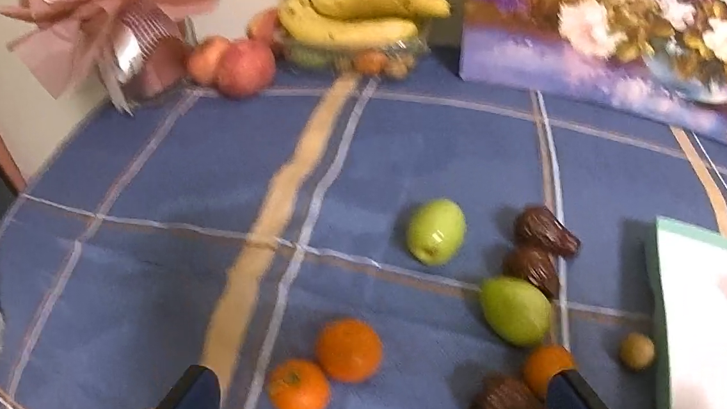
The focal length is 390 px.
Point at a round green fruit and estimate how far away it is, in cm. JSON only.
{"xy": [517, 310], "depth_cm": 22.7}
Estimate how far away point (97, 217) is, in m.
0.33
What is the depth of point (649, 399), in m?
0.21
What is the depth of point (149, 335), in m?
0.25
